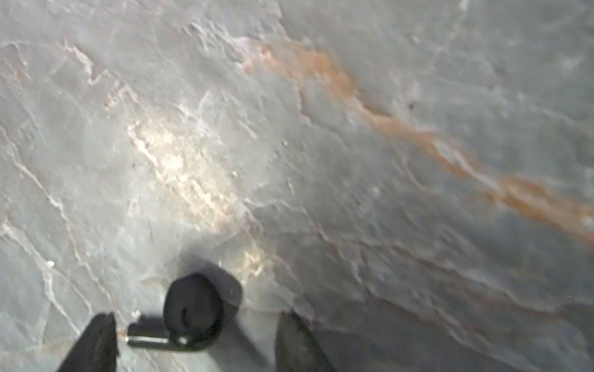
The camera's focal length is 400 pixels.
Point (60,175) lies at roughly 112 mm from the camera.
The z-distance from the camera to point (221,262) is 106 mm.
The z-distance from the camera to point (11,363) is 132 mm.
